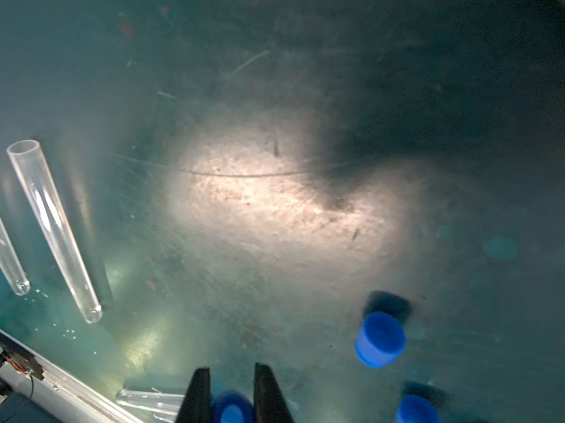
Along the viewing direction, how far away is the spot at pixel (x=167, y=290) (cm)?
18.5

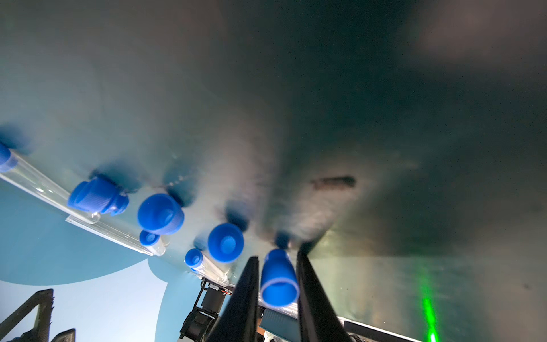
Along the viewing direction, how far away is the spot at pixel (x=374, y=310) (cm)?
13.7

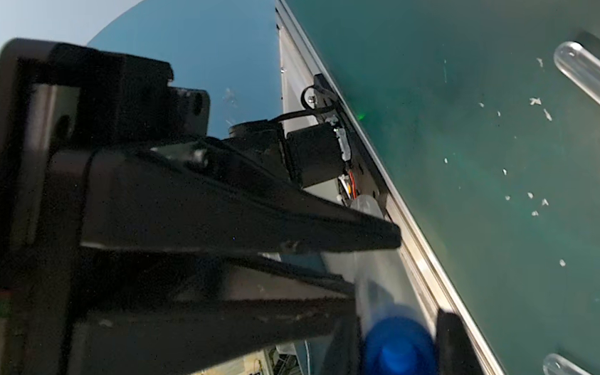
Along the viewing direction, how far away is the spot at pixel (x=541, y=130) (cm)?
23.7

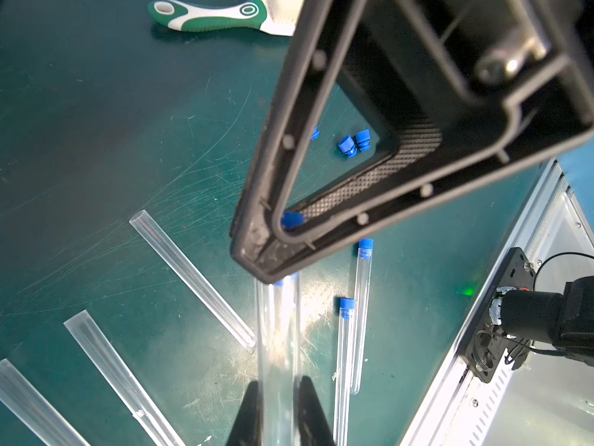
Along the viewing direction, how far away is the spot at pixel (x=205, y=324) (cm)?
21.4

